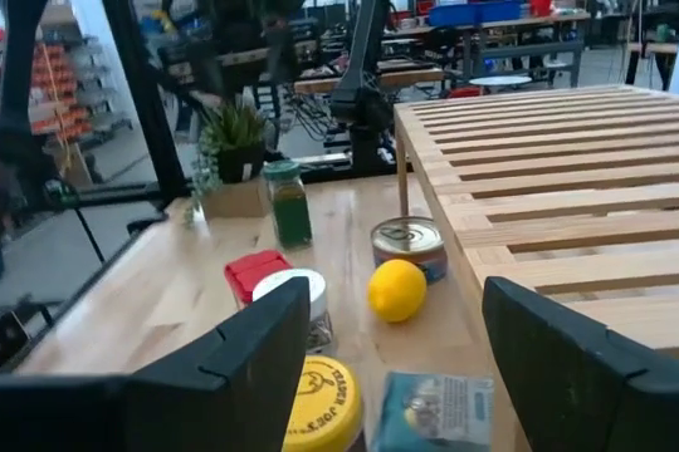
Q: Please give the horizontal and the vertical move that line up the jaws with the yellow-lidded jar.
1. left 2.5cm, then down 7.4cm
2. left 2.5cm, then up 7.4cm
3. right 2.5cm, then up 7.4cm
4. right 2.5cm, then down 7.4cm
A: 1
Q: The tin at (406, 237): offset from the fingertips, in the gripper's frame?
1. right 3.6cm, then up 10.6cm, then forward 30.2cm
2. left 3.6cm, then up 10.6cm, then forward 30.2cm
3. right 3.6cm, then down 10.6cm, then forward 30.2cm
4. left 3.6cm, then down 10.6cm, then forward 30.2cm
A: 3
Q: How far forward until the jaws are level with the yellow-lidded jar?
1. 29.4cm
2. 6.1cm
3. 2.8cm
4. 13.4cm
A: 3
